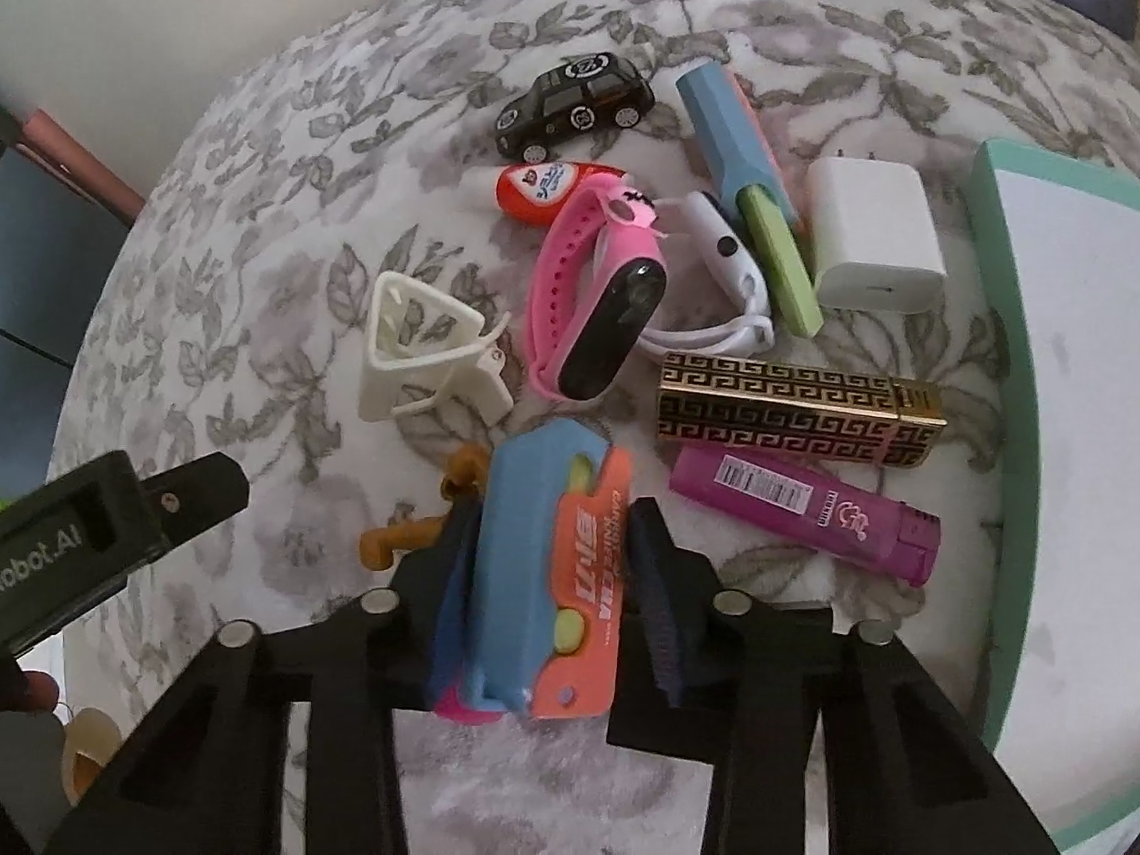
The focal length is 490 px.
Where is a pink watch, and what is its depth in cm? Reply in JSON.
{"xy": [578, 338], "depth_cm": 12.7}
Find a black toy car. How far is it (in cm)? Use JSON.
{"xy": [600, 89], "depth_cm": 17.5}
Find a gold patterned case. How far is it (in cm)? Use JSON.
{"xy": [799, 410], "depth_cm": 10.9}
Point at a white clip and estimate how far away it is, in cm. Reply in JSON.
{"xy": [462, 363], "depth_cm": 14.0}
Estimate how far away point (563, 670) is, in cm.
8.7
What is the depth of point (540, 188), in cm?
16.9
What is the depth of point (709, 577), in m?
0.083
